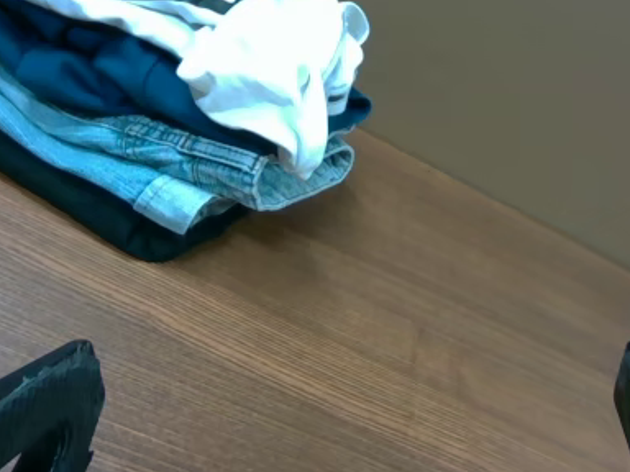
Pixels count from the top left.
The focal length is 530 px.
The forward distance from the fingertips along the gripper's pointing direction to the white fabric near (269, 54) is 239 mm.
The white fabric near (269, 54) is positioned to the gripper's left.
